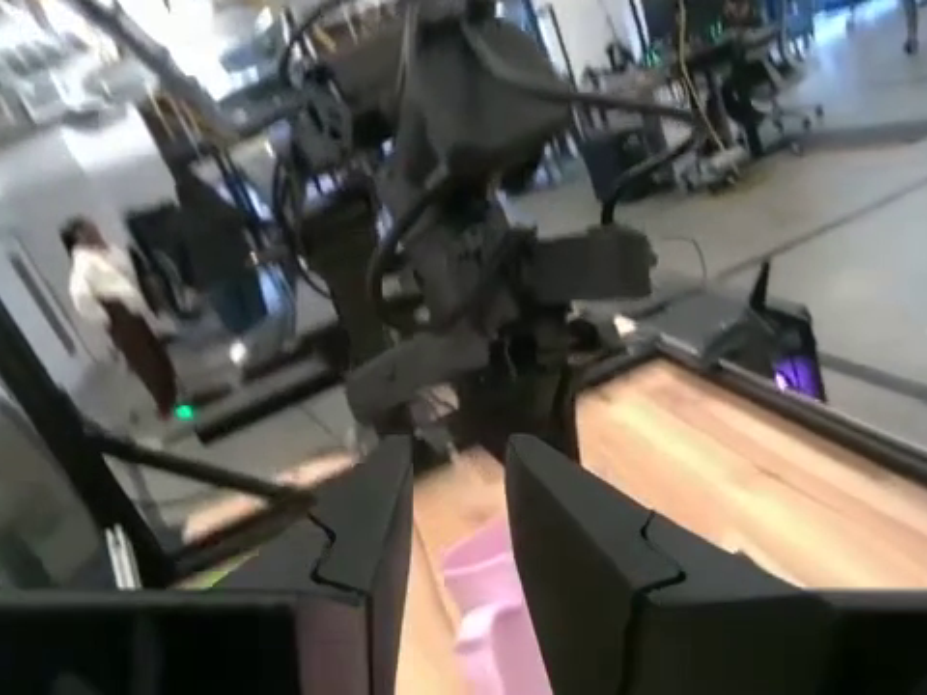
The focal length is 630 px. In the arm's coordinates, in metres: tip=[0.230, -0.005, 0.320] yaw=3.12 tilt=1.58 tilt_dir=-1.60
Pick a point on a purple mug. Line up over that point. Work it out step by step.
Purple mug: pixel (485, 582)
Going straight down, the gripper lands: below the picture
Offset right in the picture ≈ -0.023 m
Offset up in the picture ≈ 0.101 m
Picture right, in the arm's axes = (cos(yaw), sin(yaw)) = (cos(3.12), sin(3.12)) = (-1.000, 0.022)
Picture up, in the arm's axes = (-sin(yaw), cos(yaw)) = (-0.022, -1.000)
Move = offset right × picture right + offset up × picture up = -0.023 × (-1.000, 0.022) + 0.101 × (-0.022, -1.000) = (0.021, -0.102) m
Goal = tip + move = (0.230, -0.005) + (0.021, -0.102) = (0.251, -0.107) m
Length of the move = √(0.021² + (-0.102)²) = 0.104 m
Already lined up (within 0.02 m)? 0.104 ≥ 0.02, so no
